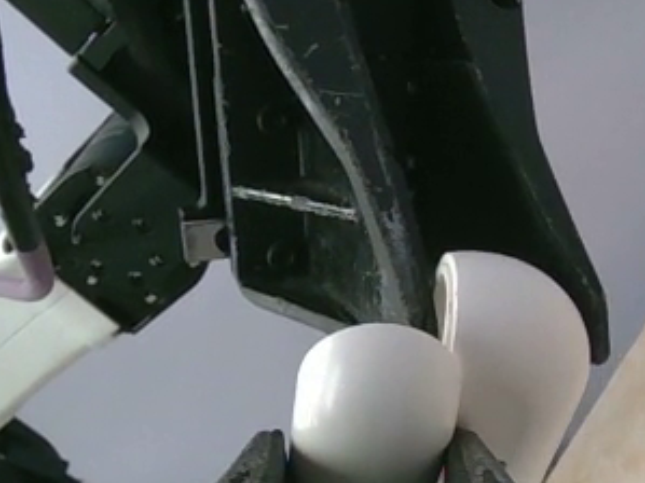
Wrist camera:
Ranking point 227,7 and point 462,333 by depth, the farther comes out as point 227,7.
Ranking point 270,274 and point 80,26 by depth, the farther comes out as point 80,26.
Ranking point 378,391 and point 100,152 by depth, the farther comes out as point 100,152.
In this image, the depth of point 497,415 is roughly 0.138 metres.
